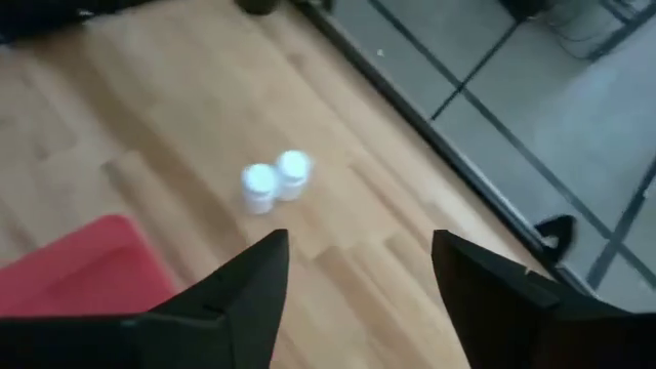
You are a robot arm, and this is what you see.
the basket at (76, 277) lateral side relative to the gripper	Left.
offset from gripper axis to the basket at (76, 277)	27.9 cm left, 15.5 cm down.
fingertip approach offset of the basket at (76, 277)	18.9 cm.
